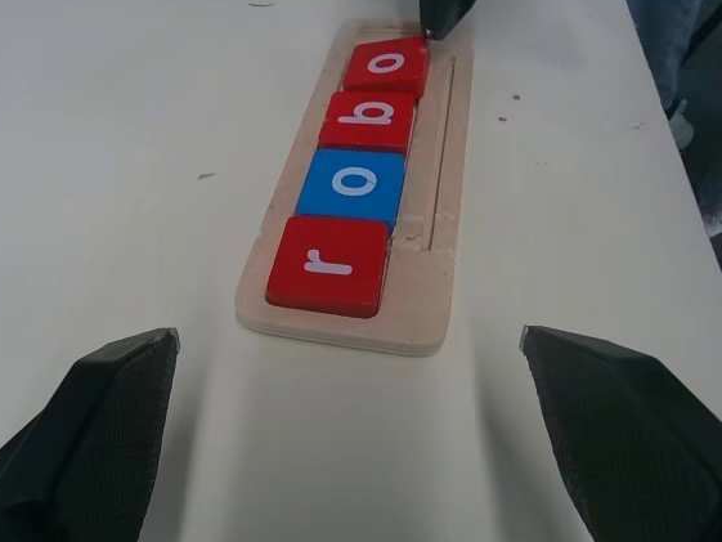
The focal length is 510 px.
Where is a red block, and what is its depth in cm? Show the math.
Position in the image: (328, 267)
Edge pixels: (276, 257), (383, 271)
Size in pixels = √((383 - 276)² + (271 - 257)²) = 108 px
Real size ≈ 3.0 cm
Depth = focal length × real size / size in pixels = 510 × 3.0 / 108 = 14.2 cm
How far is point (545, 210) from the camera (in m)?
0.161
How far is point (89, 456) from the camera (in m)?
0.066
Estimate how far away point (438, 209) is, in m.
0.156
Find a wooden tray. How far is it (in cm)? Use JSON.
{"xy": [408, 325], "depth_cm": 13.3}
